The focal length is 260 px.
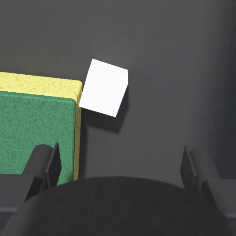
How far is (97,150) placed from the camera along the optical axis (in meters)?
0.24

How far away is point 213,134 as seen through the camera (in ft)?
0.76

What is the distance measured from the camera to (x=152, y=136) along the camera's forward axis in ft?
0.77

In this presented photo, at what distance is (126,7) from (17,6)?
76 millimetres

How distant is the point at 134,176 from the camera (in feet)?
0.85

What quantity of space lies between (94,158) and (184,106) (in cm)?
9.6

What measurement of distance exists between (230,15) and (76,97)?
0.12m

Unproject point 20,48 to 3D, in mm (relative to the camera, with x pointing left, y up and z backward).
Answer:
(73, 52, -197)

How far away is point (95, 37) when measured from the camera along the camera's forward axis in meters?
0.19

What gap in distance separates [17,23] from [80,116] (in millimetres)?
83

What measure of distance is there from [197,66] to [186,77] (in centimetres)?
1.2

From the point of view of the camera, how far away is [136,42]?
0.632 ft

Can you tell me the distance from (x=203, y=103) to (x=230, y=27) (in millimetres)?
61

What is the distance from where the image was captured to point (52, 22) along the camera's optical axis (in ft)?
0.61

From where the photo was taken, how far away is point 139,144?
9.41 inches

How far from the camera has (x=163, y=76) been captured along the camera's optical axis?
0.21 m

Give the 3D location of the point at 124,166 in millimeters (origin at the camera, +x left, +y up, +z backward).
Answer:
(-6, -47, -252)

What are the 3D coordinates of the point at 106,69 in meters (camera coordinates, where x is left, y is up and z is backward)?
(0.009, 0.035, -0.189)
